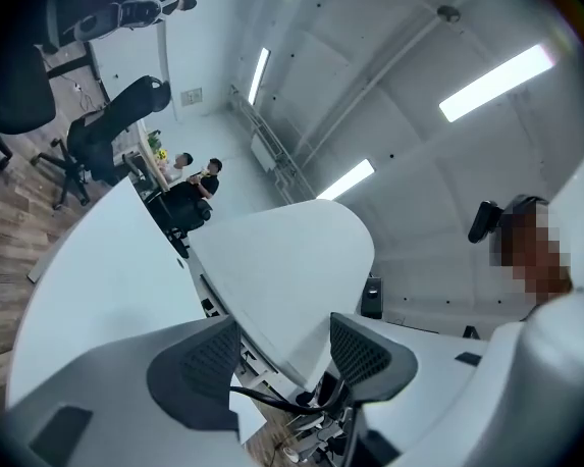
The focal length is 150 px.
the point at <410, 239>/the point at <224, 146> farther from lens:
the point at <224, 146>
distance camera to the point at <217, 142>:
327cm
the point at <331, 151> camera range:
276cm
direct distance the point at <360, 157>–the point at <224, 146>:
308cm
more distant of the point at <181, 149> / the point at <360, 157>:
the point at <181, 149>
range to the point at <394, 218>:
256cm
